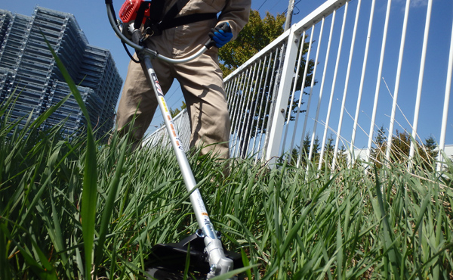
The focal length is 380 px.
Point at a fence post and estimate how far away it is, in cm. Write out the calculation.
Pixel: (281, 95)
Edges: (269, 162), (292, 27)
Size in pixels = √((292 - 269)² + (162 - 27)²) = 137 px
Actual size ≈ 90.0 cm
Depth = focal length × actual size / size in pixels = 380 × 90.0 / 137 = 249.6 cm
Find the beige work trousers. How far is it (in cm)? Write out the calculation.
Pixel: (193, 92)
Edges: (128, 71), (229, 122)
Size in pixels = √((229 - 128)² + (122 - 71)²) = 113 px
Actual size ≈ 64.0 cm
Depth = focal length × actual size / size in pixels = 380 × 64.0 / 113 = 215.2 cm
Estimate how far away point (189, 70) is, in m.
2.170
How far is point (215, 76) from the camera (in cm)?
216.7
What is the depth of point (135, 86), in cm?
216.9
